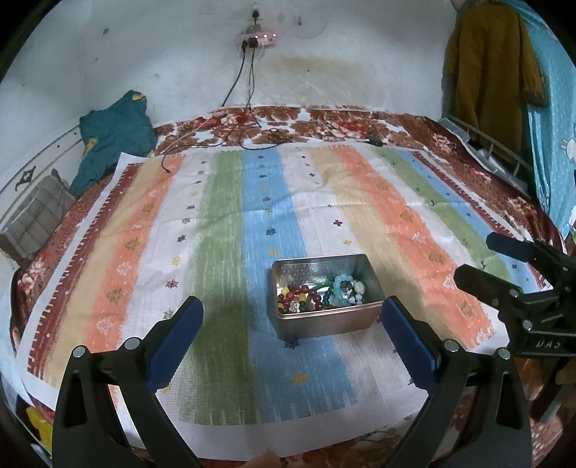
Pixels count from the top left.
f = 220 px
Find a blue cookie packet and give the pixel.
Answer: No blue cookie packet in view, so I can't say.
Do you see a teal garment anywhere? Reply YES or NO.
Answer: YES
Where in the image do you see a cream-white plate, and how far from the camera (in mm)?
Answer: There isn't a cream-white plate in this view.
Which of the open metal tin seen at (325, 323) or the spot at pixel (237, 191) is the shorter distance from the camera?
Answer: The open metal tin seen at (325, 323)
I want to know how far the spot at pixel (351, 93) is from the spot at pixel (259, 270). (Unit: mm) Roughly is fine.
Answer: Roughly 1083 mm
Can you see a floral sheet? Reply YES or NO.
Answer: YES
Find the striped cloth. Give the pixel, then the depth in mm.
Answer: (222, 252), 401 mm
